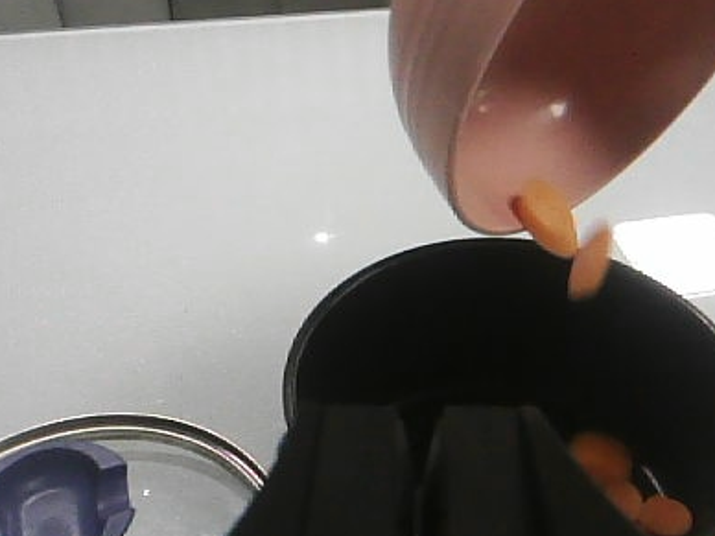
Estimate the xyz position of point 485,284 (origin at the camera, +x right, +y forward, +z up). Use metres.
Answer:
(0.058, 0.406, -0.007)

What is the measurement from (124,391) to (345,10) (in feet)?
2.154

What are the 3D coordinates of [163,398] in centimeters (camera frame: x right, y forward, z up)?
(-9.3, 44.5, -6.3)

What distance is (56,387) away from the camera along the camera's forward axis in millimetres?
454

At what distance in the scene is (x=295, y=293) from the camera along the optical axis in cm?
50.6

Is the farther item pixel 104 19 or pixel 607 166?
pixel 104 19

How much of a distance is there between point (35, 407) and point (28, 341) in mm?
49

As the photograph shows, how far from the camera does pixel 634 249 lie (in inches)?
21.06

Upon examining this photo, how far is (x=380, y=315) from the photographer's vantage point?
39.6 centimetres

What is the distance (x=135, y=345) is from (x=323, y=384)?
15.0cm

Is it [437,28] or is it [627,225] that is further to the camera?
[627,225]

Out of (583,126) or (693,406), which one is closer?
(583,126)

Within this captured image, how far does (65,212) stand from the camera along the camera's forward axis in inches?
22.44

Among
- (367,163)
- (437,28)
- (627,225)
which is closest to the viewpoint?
(437,28)

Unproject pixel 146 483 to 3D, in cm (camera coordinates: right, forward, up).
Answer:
(-9.1, 40.6, -9.4)

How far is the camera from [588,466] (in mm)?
386

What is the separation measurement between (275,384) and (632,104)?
0.229 m

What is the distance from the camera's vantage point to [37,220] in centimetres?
56.5

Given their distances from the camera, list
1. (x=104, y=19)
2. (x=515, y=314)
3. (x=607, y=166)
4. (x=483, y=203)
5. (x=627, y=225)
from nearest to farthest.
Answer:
(x=483, y=203), (x=607, y=166), (x=515, y=314), (x=627, y=225), (x=104, y=19)

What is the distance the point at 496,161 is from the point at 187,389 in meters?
0.225

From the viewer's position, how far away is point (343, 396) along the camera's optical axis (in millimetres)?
390

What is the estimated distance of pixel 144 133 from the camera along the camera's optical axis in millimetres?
644

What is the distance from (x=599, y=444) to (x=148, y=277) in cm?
26.6
